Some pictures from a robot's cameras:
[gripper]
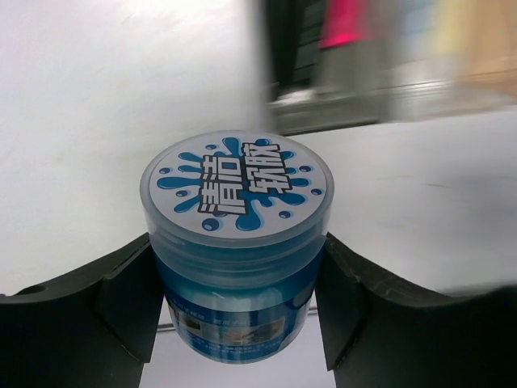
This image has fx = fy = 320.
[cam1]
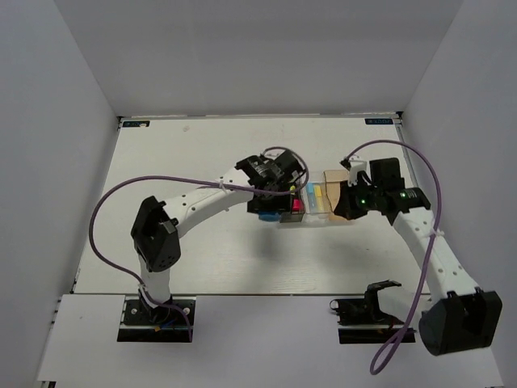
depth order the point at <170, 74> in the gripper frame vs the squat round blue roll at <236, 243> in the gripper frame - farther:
the point at <170, 74> in the gripper frame
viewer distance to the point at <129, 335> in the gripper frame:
10 centimeters
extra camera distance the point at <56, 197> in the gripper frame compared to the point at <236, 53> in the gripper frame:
4 centimeters
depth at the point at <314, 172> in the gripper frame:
11 centimeters
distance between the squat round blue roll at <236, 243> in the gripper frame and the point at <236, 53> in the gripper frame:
19 centimeters
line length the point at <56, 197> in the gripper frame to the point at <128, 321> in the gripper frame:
22 centimeters
